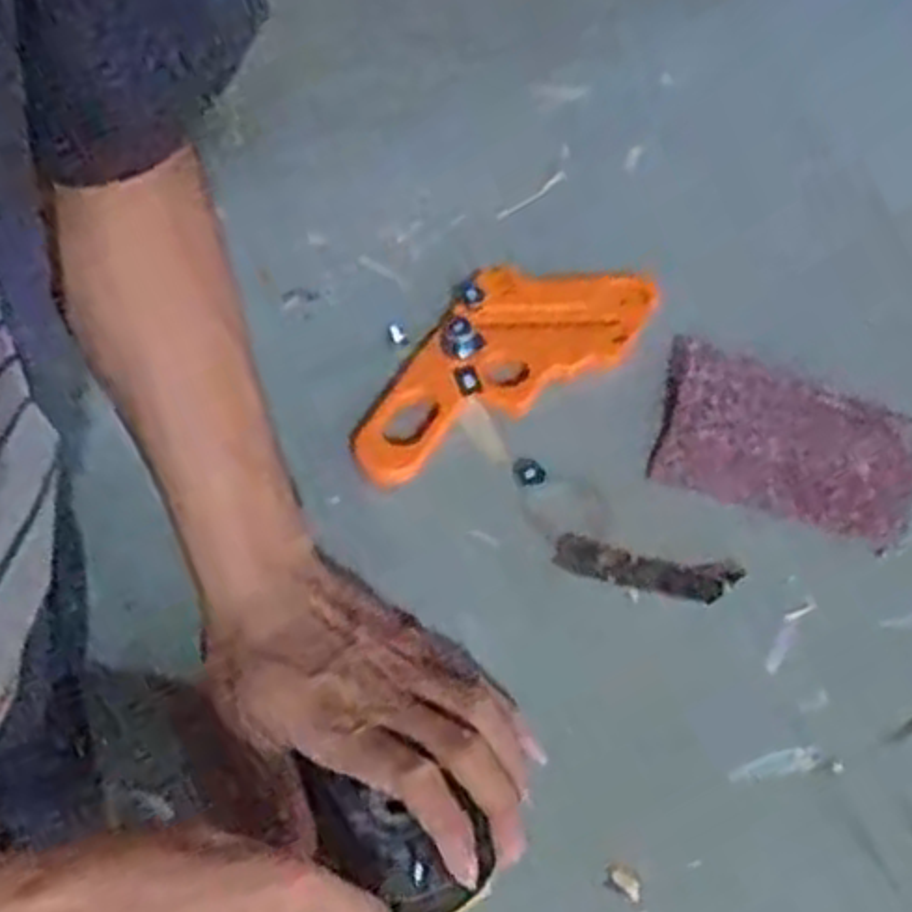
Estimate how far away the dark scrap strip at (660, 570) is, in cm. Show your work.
Edge pixels: (551, 542), (743, 577)
Real span: about 9.1 cm
Span in pixels = sqrt((743 - 551)^2 + (577 - 542)^2) = 195 px
Focal length: about 1240 px
Depth = focal length * real span / span in pixels = 1240 * 9.1 / 195 = 57.9 cm
